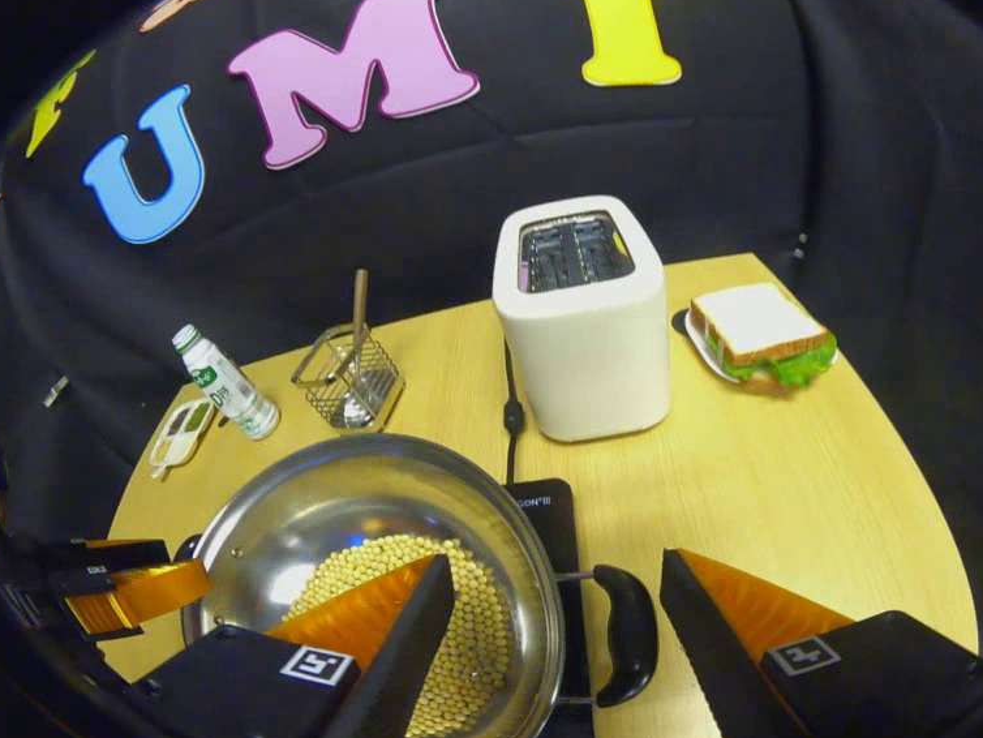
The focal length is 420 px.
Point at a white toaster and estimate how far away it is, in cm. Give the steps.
Pixel: (580, 270)
Endpoints: (505, 332), (665, 303)
Span in the image = sqrt((665 - 505)^2 + (332 - 303)^2) = 163 px
True span: about 10.8 cm
Depth = focal length * true span / span in the image = 420 * 10.8 / 163 = 27.8 cm
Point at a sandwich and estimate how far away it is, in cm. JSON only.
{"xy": [772, 346], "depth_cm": 32.5}
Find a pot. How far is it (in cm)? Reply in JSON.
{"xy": [360, 489], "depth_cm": 25.8}
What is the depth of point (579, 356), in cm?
28.6
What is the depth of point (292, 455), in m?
0.25
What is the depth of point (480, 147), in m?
0.54
